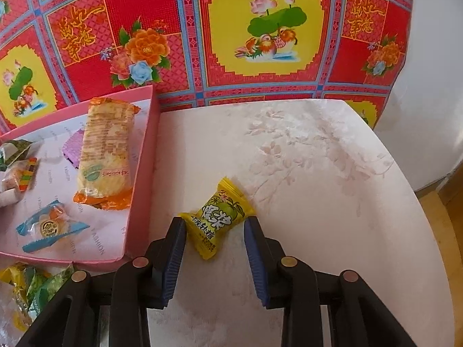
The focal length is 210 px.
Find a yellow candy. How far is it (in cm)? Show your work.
Pixel: (218, 219)
Endpoints: (190, 240), (245, 195)
Size in pixels = √((245 - 190)² + (240 - 195)²) = 71 px
Physical size ≈ 4.5 cm
Depth = focal length · physical size / size in pixels = 210 · 4.5 / 71 = 13.3 cm
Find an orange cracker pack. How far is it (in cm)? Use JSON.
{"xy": [107, 158], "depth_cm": 13.5}
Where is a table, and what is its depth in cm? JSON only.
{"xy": [318, 179], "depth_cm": 14.2}
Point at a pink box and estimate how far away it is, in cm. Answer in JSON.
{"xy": [143, 179], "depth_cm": 13.2}
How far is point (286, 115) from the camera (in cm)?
19.4
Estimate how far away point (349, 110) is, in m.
0.19
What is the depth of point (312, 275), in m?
0.07
